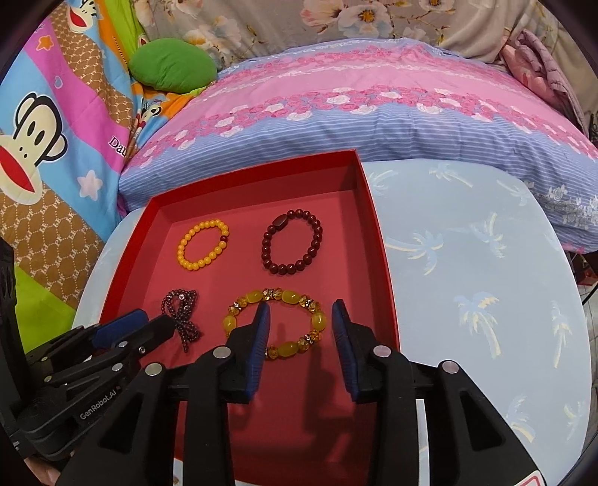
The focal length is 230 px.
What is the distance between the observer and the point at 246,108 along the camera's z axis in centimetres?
36.8

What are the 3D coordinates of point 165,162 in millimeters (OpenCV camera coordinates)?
(-229, -152, 325)

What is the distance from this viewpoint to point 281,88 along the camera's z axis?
0.399 metres

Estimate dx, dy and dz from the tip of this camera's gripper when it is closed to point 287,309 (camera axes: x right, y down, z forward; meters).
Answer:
(-0.010, 0.008, 0.044)

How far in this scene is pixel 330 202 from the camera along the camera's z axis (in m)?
0.226

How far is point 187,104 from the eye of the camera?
546mm

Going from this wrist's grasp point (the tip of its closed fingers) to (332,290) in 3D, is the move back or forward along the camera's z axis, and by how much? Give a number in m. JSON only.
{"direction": "forward", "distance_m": 0.045}

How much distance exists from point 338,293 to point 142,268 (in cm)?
21.1

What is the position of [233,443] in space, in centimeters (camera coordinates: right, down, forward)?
(-4.8, 13.8, 11.8)

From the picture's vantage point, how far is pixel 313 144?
278 millimetres

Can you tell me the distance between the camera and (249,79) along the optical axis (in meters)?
0.541

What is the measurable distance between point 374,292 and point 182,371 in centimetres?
13.4

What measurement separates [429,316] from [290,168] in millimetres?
176

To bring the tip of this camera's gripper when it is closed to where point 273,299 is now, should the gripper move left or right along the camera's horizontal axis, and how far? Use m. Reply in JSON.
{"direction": "left", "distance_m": 0.022}

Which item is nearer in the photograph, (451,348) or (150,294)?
(451,348)

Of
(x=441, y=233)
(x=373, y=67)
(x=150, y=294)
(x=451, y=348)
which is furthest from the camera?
(x=373, y=67)

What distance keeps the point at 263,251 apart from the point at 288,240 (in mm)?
25

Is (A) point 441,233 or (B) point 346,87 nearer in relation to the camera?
(A) point 441,233

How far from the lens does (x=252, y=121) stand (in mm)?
320

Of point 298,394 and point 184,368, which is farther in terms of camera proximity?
point 298,394

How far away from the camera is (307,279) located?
185 millimetres

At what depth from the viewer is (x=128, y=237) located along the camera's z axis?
0.967 feet

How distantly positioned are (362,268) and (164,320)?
155 millimetres

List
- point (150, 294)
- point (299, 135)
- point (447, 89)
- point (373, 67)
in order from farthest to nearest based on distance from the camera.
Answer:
point (373, 67), point (447, 89), point (299, 135), point (150, 294)

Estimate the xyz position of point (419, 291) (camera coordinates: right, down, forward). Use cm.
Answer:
(8.9, 3.0, 15.5)

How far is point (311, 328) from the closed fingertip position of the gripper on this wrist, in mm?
38

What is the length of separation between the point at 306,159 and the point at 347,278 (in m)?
0.113
